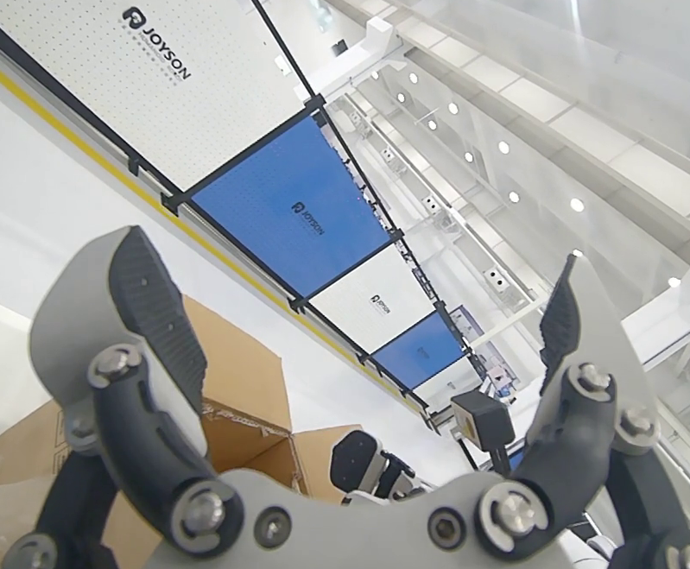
Depth comparison between pixel (323, 124) and pixel (226, 326): which is farther?
(A) pixel (323, 124)
(B) pixel (226, 326)
(A)
What is the true 3D distance from the brown cardboard box @ (245, 386) to pixel (524, 113)?
(A) 41.9 feet
(B) 22.9 feet
(B)
the depth at pixel (493, 37)?
(A) 2.0 feet
(B) 9.6 feet
(C) 21.0 feet
(D) 4.4 feet
(C)
Could you figure out which of the brown cardboard box @ (245, 386) and pixel (542, 272) is farther away?
(A) pixel (542, 272)
(B) the brown cardboard box @ (245, 386)
(A)
8.1 feet — is pixel (675, 256) closer than that to the camera?
(A) No
(B) Yes
(A)
